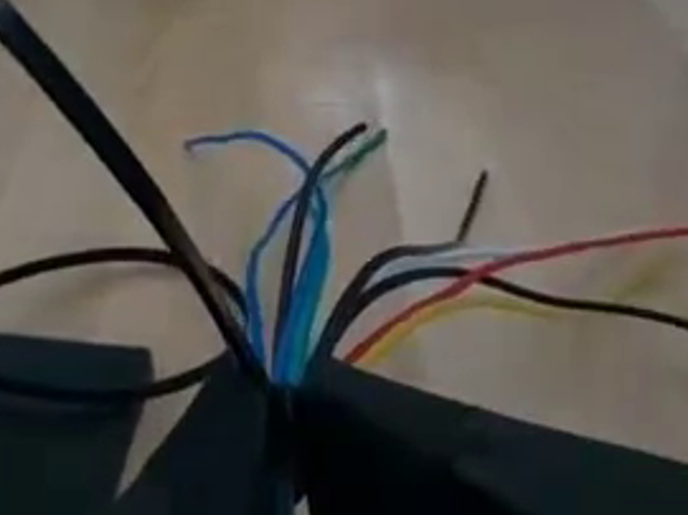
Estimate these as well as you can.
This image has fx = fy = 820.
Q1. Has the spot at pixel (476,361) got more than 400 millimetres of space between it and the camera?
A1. No.

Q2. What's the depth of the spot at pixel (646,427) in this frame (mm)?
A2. Roughly 201 millimetres.

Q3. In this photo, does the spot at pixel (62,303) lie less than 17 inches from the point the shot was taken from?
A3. Yes.

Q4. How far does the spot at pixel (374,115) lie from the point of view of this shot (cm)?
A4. Roughly 30.6 centimetres.

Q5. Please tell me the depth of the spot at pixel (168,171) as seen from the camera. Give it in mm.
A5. Roughly 274 millimetres.

